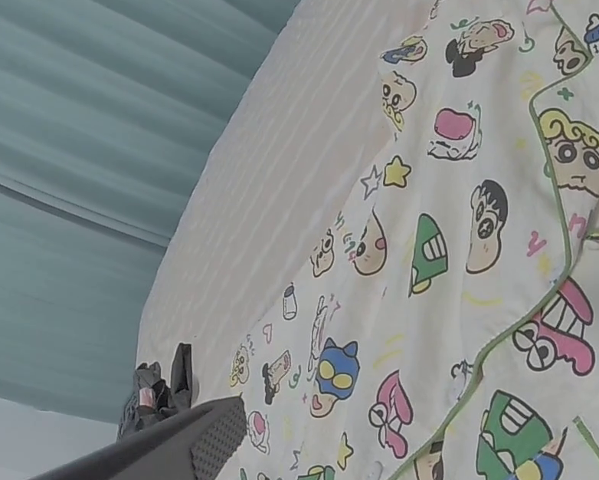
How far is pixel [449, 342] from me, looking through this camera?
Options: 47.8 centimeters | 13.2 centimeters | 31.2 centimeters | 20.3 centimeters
20.3 centimeters
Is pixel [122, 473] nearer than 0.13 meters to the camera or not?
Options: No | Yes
Yes
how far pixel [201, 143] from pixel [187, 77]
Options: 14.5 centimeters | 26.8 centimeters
26.8 centimeters
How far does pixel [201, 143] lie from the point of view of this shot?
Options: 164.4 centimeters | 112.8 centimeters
164.4 centimeters
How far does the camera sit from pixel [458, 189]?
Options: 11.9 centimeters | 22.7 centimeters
22.7 centimeters
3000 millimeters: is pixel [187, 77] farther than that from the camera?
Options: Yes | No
No
